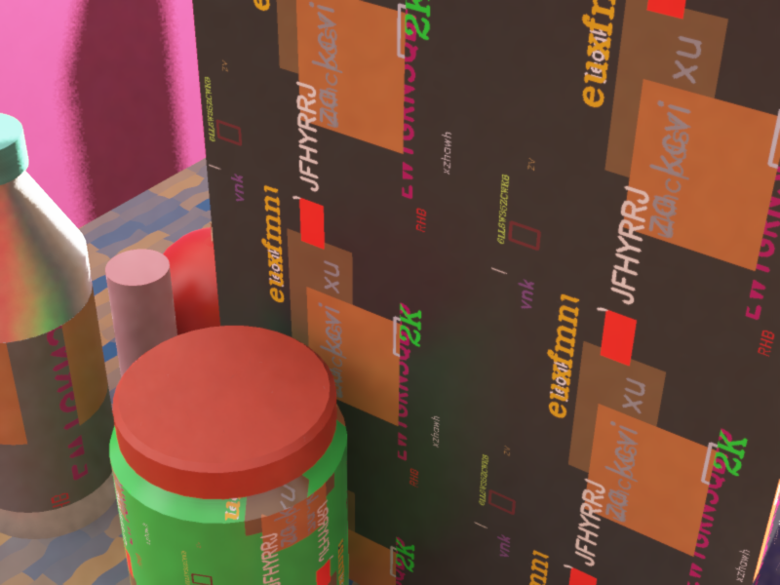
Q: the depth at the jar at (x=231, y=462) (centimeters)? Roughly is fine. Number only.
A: 38
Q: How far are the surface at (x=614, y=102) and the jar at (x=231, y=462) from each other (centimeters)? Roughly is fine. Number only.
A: 15
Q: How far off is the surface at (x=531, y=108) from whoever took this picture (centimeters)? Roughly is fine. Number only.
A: 34
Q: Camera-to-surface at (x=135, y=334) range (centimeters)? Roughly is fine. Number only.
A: 55
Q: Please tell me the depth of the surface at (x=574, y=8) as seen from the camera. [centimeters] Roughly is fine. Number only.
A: 32
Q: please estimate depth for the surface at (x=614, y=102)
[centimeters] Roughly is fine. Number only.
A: 32
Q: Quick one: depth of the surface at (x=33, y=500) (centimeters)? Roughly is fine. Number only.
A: 50
